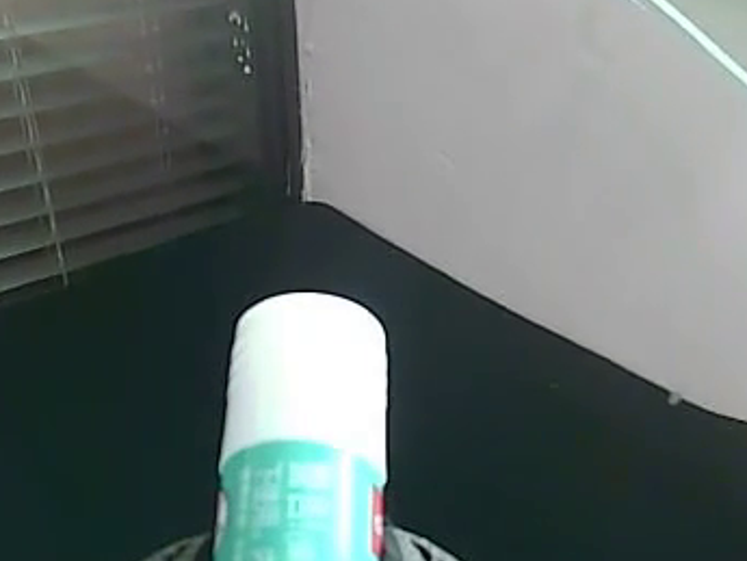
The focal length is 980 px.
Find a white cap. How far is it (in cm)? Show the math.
Location: (306, 375)
Edge pixels: (230, 376), (386, 386)
Apparent size = √((386 - 230)² + (386 - 376)²) = 156 px
Physical size ≈ 2.2 cm
Depth = focal length × physical size / apparent size = 980 × 2.2 / 156 = 13.8 cm
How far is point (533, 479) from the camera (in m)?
0.528
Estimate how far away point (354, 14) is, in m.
0.639
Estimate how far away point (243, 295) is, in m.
0.713
